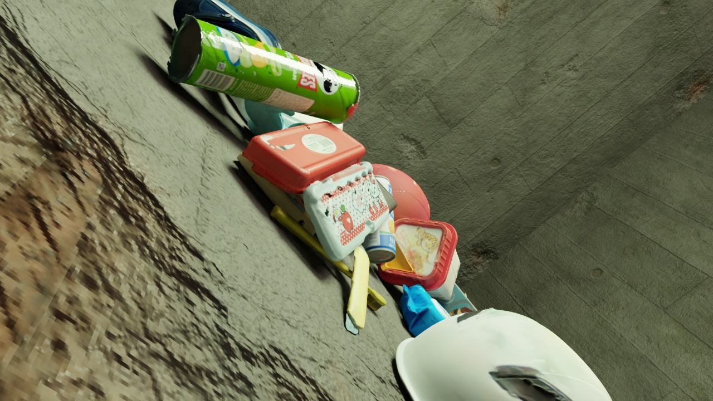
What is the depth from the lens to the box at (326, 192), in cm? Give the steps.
Opposite edges: (254, 136), (362, 243)
True size across the view ≈ 17.3 cm
Apparent size = sqrt((362 - 254)^2 + (243 - 136)^2) = 152 px
Focal length ≈ 510 px
Distance from the camera = focal length * true size / apparent size = 510 * 17.3 / 152 = 58.0 cm
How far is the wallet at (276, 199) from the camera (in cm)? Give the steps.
Opposite edges: (238, 155), (314, 235)
True size across the view ≈ 12.4 cm
Apparent size = sqrt((314 - 238)^2 + (235 - 155)^2) = 110 px
Distance from the camera = focal length * true size / apparent size = 510 * 12.4 / 110 = 57.5 cm
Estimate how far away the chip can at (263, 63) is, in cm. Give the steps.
Opposite edges: (172, 45), (354, 111)
True size across the view ≈ 23.0 cm
Apparent size = sqrt((354 - 172)^2 + (111 - 45)^2) = 194 px
Distance from the camera = focal length * true size / apparent size = 510 * 23.0 / 194 = 60.5 cm
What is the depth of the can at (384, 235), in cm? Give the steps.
Opposite edges: (379, 175), (378, 263)
True size across the view ≈ 14.1 cm
Apparent size = sqrt((379 - 378)^2 + (263 - 175)^2) = 88 px
Distance from the camera = focal length * true size / apparent size = 510 * 14.1 / 88 = 81.7 cm
